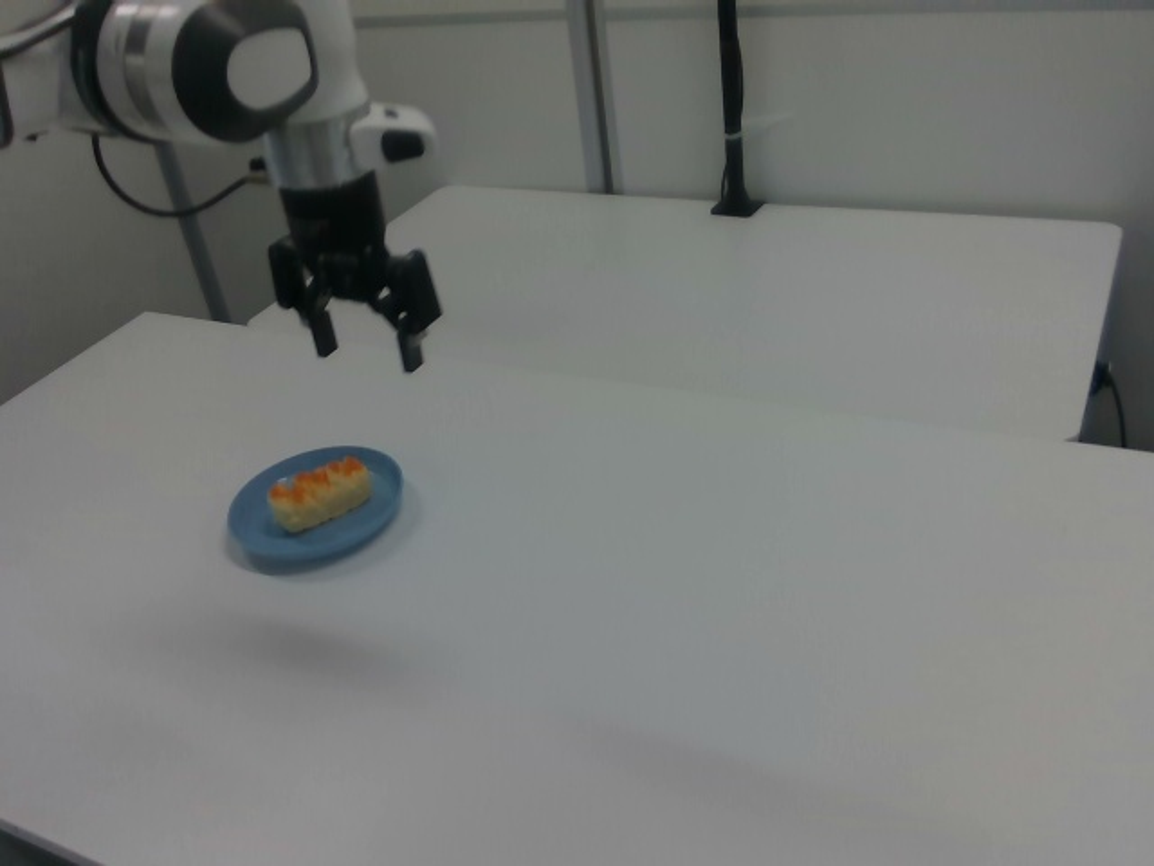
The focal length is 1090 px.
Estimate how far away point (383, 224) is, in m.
0.87
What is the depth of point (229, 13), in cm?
69.9
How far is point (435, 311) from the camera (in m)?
0.89
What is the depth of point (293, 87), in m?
0.74
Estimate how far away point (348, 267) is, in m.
0.88
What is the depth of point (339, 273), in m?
0.89
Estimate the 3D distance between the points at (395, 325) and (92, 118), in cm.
26.5
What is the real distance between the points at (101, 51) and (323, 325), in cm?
29.6
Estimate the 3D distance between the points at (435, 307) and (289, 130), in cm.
17.8
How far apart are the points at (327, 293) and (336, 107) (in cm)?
16.9
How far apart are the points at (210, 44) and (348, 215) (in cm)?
18.0
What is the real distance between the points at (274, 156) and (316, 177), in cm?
3.4
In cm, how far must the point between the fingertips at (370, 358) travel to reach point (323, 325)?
5.1
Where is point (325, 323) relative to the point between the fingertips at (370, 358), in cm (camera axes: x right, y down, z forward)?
-4.0, -3.0, 0.6
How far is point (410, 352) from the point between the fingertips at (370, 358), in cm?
5.4
